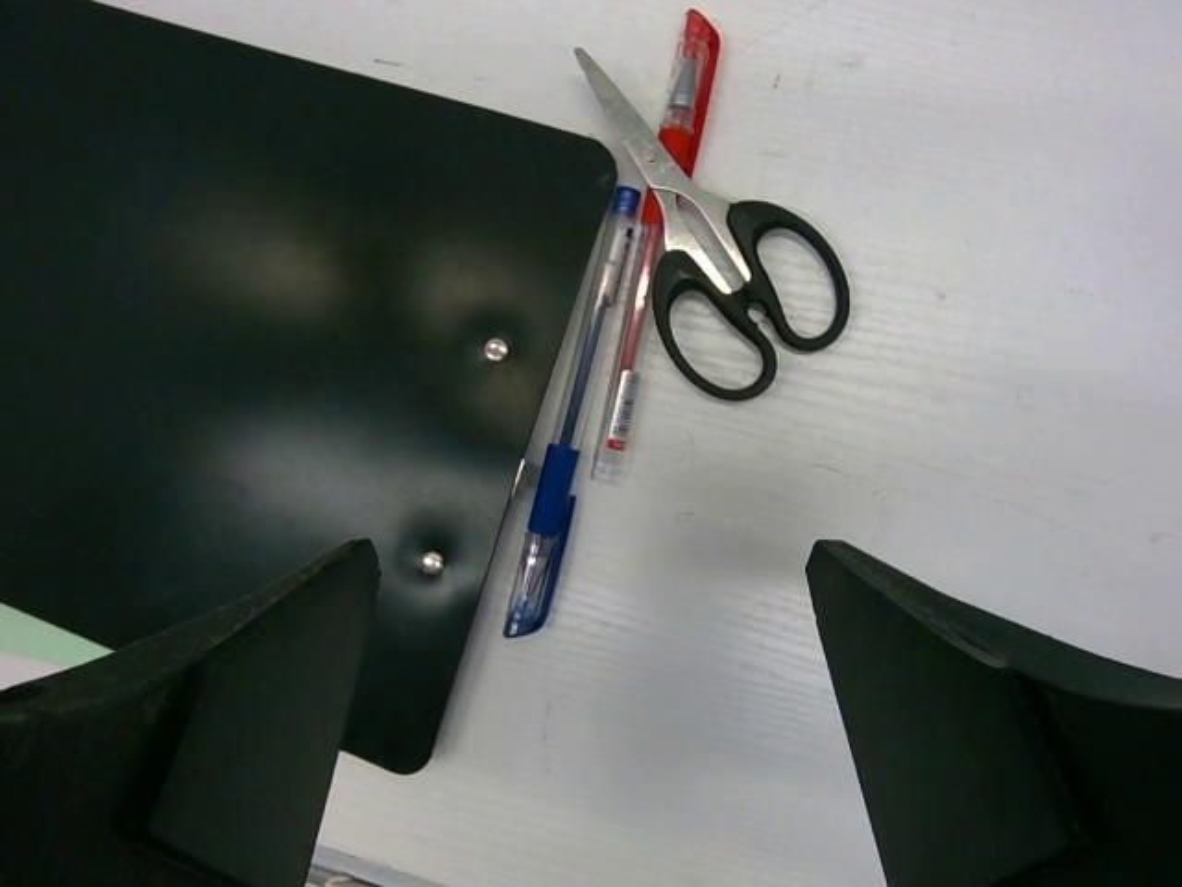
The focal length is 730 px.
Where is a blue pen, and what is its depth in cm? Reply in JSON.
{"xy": [551, 512], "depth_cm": 23.3}
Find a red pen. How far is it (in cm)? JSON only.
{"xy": [699, 47], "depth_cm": 22.1}
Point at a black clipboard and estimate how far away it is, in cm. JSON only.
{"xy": [268, 257], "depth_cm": 24.5}
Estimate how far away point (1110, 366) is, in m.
0.214
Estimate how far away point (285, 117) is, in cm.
24.2
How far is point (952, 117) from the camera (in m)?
0.217
